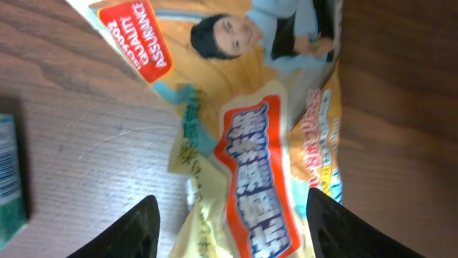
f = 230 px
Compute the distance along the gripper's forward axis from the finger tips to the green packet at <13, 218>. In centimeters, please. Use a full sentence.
Ignoring sideways offset, the green packet at <13, 218> is ahead of the fingertips along the tool axis by 2.8 cm.
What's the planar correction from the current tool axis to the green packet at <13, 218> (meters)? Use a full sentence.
Aligning the claw with the green packet at <13, 218> in gripper coordinates takes 0.125 m to the left and 0.033 m down.
